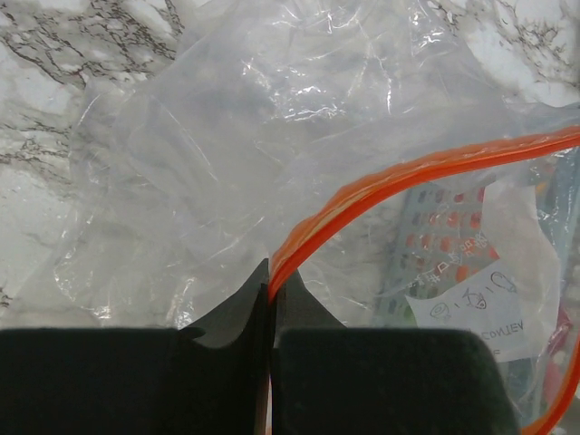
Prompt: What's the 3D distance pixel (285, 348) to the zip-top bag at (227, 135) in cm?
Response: about 27.5 cm

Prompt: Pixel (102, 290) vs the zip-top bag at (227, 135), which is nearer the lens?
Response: pixel (102, 290)

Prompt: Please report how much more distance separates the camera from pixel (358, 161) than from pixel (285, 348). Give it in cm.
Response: about 31.0 cm

